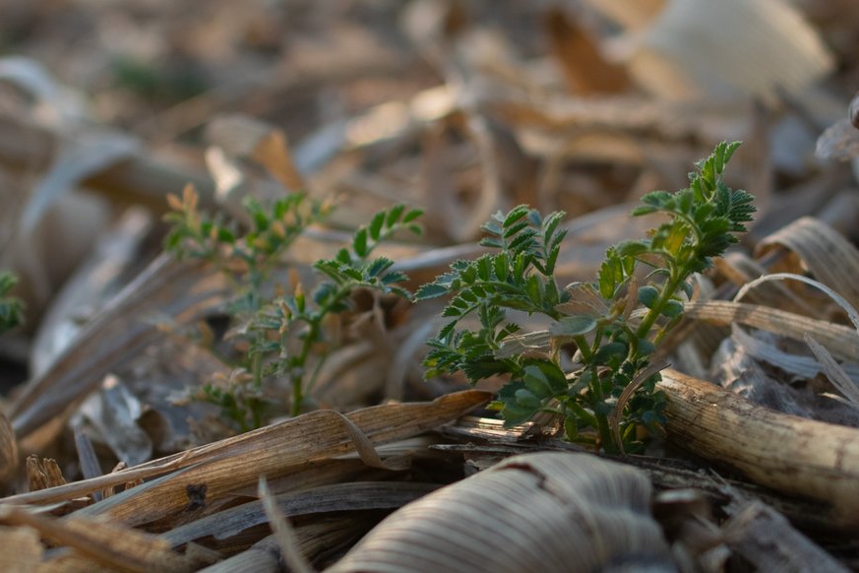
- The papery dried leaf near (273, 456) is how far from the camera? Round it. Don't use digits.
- forty-three centimetres
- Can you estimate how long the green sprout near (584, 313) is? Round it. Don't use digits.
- nine centimetres
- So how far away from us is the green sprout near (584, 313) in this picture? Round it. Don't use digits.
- forty-one centimetres
